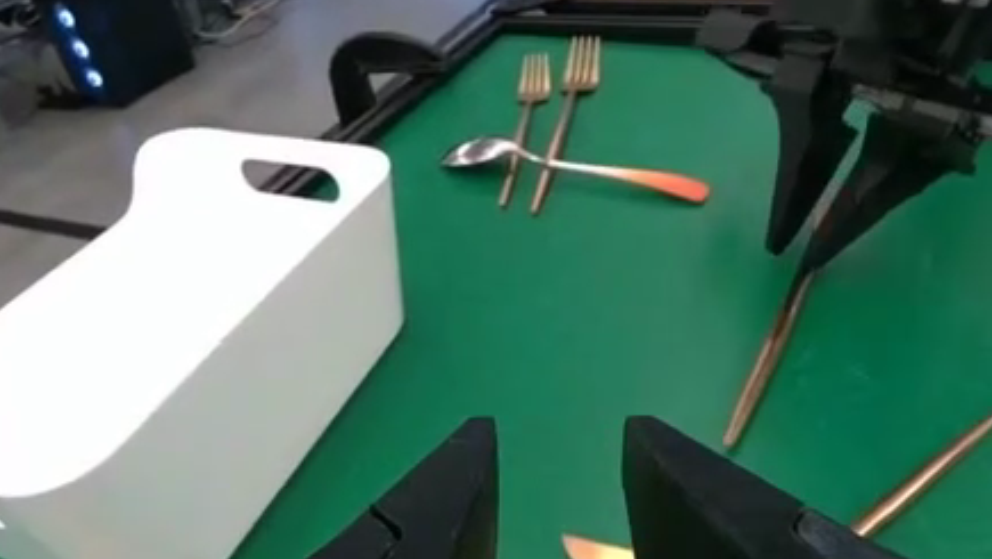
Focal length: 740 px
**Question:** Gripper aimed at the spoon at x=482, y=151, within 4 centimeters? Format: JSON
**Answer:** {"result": true}

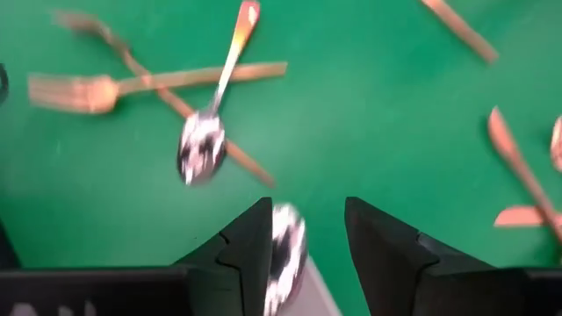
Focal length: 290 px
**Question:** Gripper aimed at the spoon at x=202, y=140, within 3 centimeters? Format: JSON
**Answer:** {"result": false}

